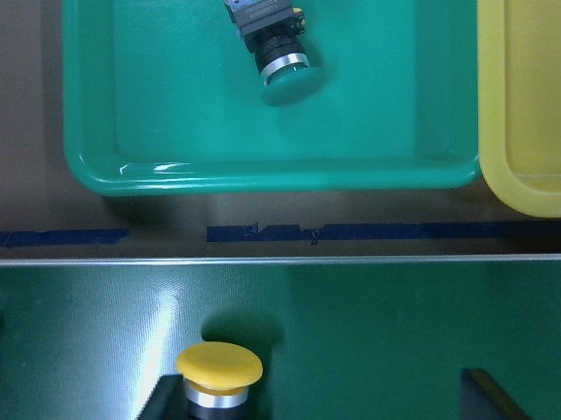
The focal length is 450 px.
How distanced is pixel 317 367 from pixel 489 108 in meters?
0.165

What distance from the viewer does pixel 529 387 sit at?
0.673 ft

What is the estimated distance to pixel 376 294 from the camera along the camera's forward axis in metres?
0.210

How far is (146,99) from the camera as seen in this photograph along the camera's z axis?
0.946 feet

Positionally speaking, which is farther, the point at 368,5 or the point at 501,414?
the point at 368,5

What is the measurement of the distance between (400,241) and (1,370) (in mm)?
228

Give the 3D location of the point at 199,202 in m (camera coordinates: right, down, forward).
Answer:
(-0.051, -0.005, 0.288)

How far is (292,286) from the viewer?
21.3 centimetres

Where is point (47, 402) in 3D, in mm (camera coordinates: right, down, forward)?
(-116, 96, 224)

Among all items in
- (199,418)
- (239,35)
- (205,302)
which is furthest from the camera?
(239,35)

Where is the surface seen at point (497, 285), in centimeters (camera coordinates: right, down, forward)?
(9.9, 3.5, 20.6)

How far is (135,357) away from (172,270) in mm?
47

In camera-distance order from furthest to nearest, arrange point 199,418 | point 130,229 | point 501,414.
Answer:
point 130,229 > point 199,418 > point 501,414

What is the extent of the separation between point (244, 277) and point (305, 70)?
0.399 ft

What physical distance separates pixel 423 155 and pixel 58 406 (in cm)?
24.2

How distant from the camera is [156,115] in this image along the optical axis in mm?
288

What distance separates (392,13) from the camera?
0.277m

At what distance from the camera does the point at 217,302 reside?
216mm

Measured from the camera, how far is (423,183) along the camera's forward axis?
0.251m

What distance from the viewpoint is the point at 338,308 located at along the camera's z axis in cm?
21.2

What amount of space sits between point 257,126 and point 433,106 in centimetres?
10.8

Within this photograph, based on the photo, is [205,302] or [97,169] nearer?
[205,302]

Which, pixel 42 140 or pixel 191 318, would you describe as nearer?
pixel 191 318
